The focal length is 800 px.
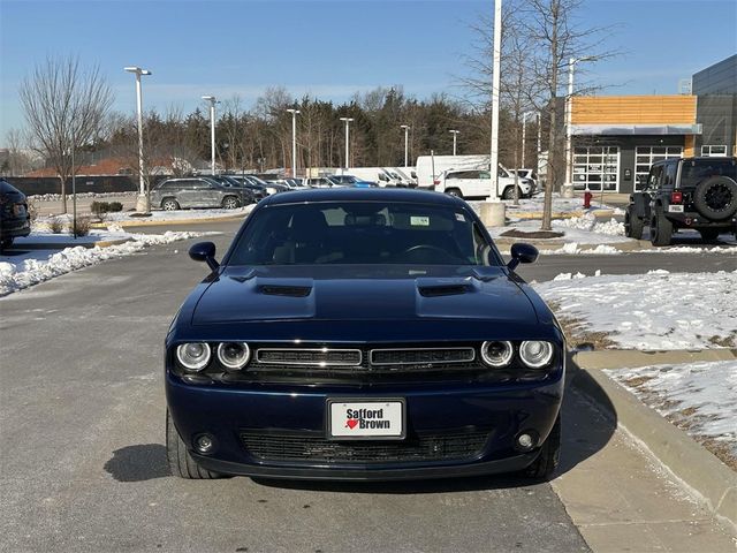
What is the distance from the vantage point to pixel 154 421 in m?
5.32

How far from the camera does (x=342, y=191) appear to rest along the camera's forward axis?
5832 millimetres

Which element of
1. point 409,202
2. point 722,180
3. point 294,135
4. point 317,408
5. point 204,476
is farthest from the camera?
point 294,135

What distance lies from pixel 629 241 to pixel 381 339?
16.0 m

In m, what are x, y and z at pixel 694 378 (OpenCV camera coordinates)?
(2.21, 0.69, 5.42)

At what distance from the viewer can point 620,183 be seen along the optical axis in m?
53.1

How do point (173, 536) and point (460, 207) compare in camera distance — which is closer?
point (173, 536)

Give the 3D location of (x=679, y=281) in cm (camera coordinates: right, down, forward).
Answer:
(368, 6, 947)

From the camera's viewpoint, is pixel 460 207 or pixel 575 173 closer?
pixel 460 207

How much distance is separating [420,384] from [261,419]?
726 millimetres

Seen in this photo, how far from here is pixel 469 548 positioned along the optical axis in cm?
344

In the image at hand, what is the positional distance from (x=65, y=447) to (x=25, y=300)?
6977mm

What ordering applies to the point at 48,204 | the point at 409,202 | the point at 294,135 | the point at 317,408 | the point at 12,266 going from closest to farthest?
1. the point at 317,408
2. the point at 409,202
3. the point at 12,266
4. the point at 48,204
5. the point at 294,135

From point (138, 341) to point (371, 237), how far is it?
3771mm

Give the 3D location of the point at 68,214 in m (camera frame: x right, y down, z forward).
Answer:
(-12.38, -2.54, 33.12)

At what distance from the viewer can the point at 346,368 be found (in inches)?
141

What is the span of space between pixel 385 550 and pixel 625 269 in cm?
1146

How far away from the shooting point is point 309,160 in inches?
2601

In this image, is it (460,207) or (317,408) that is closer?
(317,408)

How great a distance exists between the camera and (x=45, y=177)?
210 feet

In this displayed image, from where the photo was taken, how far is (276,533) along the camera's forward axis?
3.59 meters

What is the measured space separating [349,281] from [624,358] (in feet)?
9.54

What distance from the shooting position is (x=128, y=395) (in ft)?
19.6
